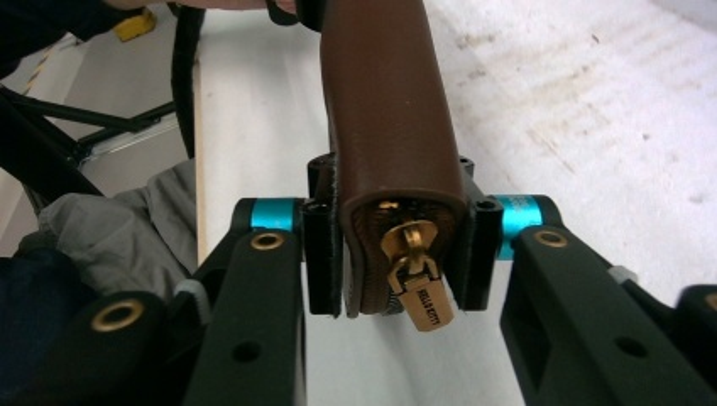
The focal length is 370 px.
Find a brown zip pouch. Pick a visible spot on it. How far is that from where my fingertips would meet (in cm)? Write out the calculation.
Where the fingertips would meet: at (387, 224), depth ≈ 11.2 cm
Brown zip pouch: at (399, 170), depth ≈ 8.5 cm
Forward = object depth - fingertip depth = 8.5 - 11.2 = -2.7 cm
Right of the fingertips ≈ 0.1 cm
Down from the fingertips ≈ -1.4 cm
Straight-line distance = √(forward² + right² + down²) = √((-2.7)² + 0.1² + (-1.4)²) = 3.0 cm
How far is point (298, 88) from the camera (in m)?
0.237
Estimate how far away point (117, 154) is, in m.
1.576
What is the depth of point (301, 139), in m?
0.208
